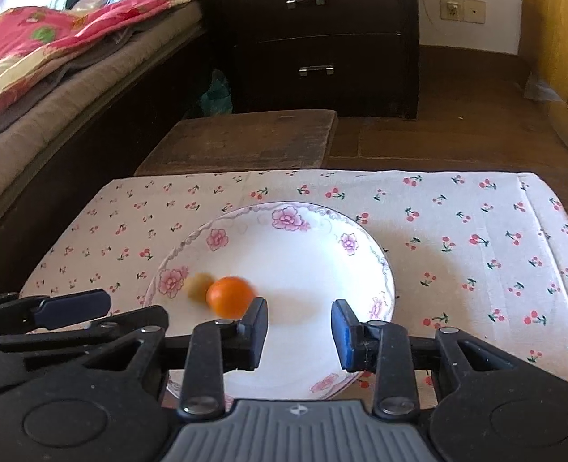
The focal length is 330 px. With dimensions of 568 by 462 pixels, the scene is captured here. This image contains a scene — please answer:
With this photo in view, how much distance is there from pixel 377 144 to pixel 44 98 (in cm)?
75.2

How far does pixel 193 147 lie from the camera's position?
0.466m

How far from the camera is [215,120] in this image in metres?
0.517

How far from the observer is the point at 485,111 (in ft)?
2.823

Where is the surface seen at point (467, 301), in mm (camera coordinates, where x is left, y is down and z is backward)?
(-137, 53, -219)

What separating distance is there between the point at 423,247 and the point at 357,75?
2.297 ft

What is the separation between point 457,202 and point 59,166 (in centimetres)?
52.1

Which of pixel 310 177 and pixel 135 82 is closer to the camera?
pixel 310 177

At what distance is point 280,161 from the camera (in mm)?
398

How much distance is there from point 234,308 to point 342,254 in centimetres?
9.3

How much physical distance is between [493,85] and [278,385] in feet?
4.151

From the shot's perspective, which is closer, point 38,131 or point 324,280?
point 324,280

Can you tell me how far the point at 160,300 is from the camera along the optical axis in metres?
0.248

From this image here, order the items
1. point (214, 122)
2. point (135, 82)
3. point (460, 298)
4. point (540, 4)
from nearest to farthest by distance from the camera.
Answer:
1. point (460, 298)
2. point (214, 122)
3. point (135, 82)
4. point (540, 4)

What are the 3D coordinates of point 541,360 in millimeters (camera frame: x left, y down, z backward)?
(-177, 91, -167)

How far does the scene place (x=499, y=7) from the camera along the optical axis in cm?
80.6

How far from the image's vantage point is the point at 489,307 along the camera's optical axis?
0.691 ft

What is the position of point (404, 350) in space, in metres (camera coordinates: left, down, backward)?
(-0.031, 0.031, -0.078)

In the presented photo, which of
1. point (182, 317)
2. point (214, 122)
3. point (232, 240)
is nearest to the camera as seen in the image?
point (182, 317)

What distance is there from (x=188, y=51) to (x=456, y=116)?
0.772 meters

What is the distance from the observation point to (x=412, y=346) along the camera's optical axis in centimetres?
8.7

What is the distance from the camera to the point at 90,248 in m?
0.348

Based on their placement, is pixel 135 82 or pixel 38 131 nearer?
pixel 38 131
